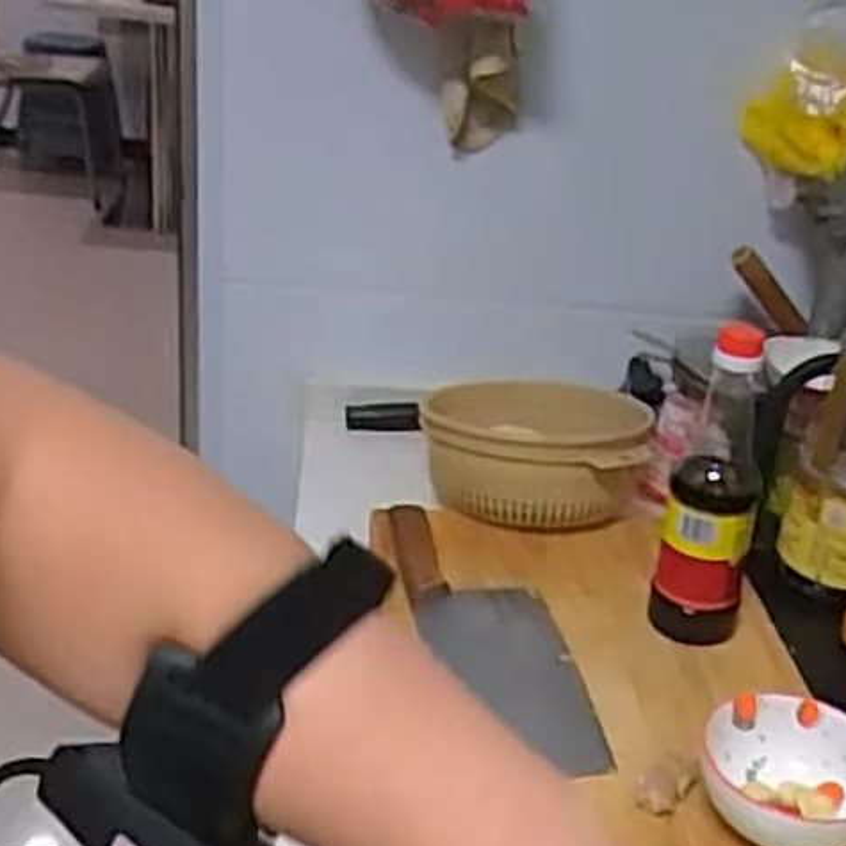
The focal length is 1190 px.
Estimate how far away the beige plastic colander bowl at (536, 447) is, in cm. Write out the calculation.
Opposite edges: (427, 455), (652, 455)
Real size ≈ 20.0 cm
Size in the image = 652 - 427 = 225 px
Distance = focal length × real size / size in the image = 1190 × 20.0 / 225 = 105.8 cm
